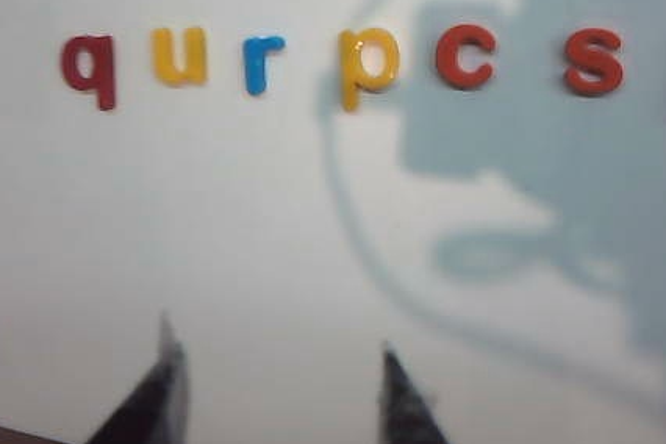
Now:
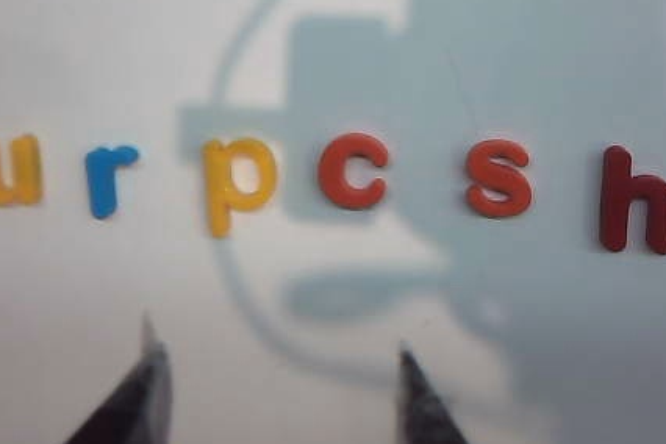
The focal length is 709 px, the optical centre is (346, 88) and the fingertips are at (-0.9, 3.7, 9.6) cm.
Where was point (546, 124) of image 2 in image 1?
[638, 14]
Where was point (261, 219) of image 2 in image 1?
[385, 98]
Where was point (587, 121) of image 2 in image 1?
out of view
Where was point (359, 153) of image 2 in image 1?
[470, 41]
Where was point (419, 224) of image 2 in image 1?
[522, 102]
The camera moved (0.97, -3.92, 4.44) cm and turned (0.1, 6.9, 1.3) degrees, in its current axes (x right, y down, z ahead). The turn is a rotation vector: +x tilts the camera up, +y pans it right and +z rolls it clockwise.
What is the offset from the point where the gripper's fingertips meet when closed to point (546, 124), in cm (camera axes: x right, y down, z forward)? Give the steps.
In image 1: (638, 14)
Lens distortion: small
Without the rotation = (638, 14) rotated by (-0.1, -6.9, -1.3) degrees = (541, 13)
Shift in y = 13 - 124 = -111 px
Pixels from centre = 13 - 88 = -75 px
Depth = (focal length · move down - pixels from centre · move ahead) / shift = (709 · (-3.92) - (-75) · 4.44) / (-111) = (-2779.28 - (-333)) / (-111) = -2446.28 / (-111) = 22.0 cm
Right of the camera = (x - centre x) · depth / focal length = (546 - 346) · 22.0 / 709 = 6.2 cm
Down from the camera = (y - centre y) · depth / focal length = (124 - 88) · 22.0 / 709 = 1.1 cm
Offset = (right, down, depth) - fingertips = (6.2, 1.1, 22.0) - (-0.9, 3.7, 9.6) = (7.1, -2.6, 12.4) cm
Between the fingers? no
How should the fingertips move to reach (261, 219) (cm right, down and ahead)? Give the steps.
In image 1: (385, 98)
Lens distortion: small
Without the rotation = (385, 98) rotated by (-0.1, -6.9, -1.3) degrees = (300, 99)
Shift in y = 99 - 219 = -120 px
Pixels from centre = 99 - 88 = 11 px
Depth = (focal length · move down - pixels from centre · move ahead) / shift = (709 · (-3.92) - 11 · 4.44) / (-120) = (-2779.28 - 48.84) / (-120) = -2828.12 / (-120) = 23.6 cm
Right of the camera = (x - centre x) · depth / focal length = (261 - 346) · 23.6 / 709 = -2.8 cm
Down from the camera = (y - centre y) · depth / focal length = (219 - 88) · 23.6 / 709 = 4.4 cm
Offset = (right, down, depth) - fingertips = (-2.8, 4.4, 23.6) - (-0.9, 3.7, 9.6) = (-1.9, 0.7, 14.0) cm
Between the fingers? no
